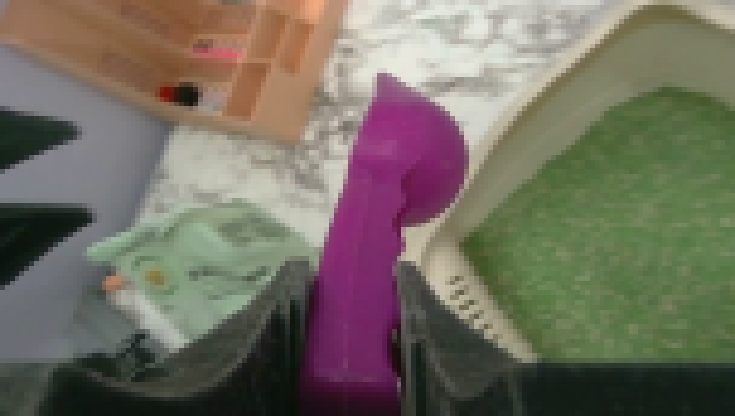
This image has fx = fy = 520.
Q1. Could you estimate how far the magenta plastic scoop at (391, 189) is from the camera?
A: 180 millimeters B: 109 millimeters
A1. A

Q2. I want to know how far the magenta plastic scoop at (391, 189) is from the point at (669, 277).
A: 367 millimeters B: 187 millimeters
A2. A

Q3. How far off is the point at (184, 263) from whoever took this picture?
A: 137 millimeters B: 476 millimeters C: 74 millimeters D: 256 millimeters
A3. B

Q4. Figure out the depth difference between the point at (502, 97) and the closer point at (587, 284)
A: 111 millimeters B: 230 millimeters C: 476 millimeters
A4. A

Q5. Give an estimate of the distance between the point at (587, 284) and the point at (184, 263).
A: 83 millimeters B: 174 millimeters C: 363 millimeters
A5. C

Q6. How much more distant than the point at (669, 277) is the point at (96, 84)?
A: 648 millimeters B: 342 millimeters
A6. B

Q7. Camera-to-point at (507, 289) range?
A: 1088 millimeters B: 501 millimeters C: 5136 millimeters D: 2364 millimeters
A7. B

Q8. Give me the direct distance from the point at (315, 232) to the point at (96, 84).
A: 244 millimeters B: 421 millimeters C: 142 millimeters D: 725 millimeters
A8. B

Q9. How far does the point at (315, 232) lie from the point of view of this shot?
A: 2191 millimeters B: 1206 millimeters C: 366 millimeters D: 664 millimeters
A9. D

